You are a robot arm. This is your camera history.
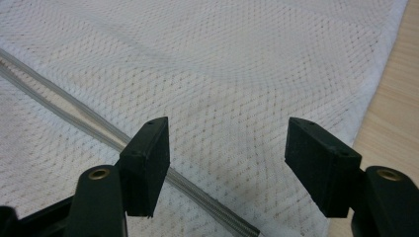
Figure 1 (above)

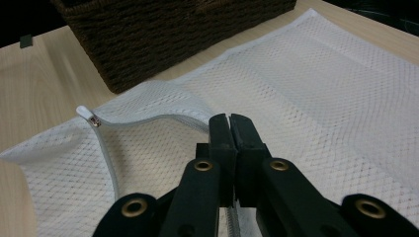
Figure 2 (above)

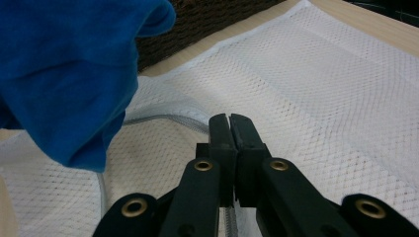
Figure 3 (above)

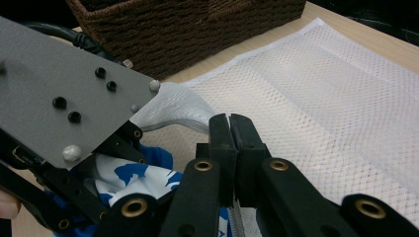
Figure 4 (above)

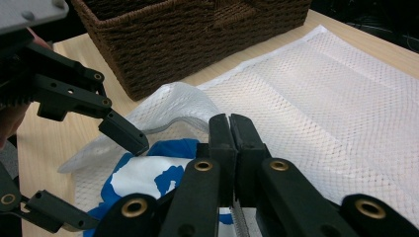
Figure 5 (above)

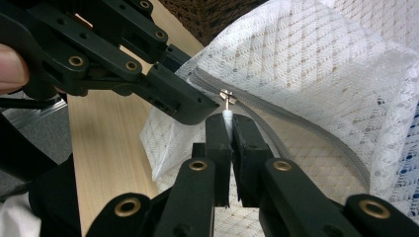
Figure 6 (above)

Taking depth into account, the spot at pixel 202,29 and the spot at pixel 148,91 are 119 millimetres apart.
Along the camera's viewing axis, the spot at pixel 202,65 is 107 millimetres out.
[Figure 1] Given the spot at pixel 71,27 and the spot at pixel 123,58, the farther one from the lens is the spot at pixel 71,27.
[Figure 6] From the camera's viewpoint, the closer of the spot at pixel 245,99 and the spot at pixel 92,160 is the spot at pixel 245,99.
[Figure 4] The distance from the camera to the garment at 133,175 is 131 millimetres.
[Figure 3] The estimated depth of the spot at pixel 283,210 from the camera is 57 millimetres.
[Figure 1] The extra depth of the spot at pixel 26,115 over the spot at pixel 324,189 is 104 millimetres.
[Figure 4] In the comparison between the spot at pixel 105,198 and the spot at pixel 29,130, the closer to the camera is the spot at pixel 29,130.
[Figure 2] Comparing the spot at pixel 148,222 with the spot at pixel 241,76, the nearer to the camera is the spot at pixel 148,222.
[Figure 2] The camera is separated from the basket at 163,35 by 293 millimetres.
